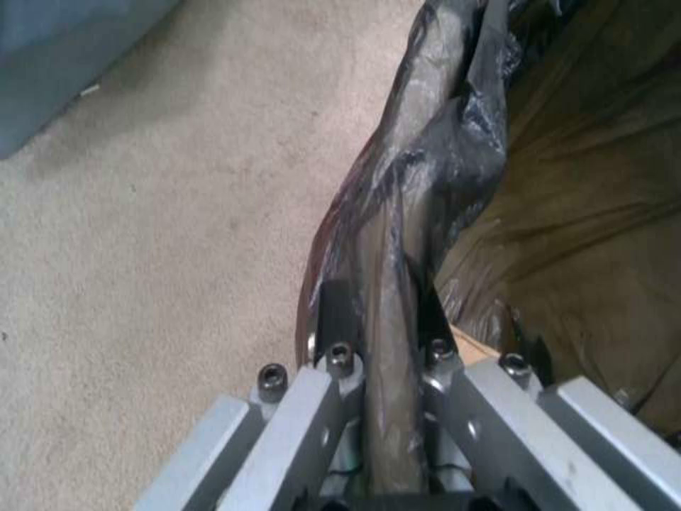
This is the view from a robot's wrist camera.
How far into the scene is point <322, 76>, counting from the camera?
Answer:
49cm
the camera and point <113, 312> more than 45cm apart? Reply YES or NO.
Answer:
NO
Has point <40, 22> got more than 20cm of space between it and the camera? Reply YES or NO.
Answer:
YES
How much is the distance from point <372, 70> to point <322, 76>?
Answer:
8cm
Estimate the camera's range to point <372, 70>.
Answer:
51cm
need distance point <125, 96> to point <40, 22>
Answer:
15cm
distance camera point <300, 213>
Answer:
39cm
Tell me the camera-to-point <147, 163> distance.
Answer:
37cm
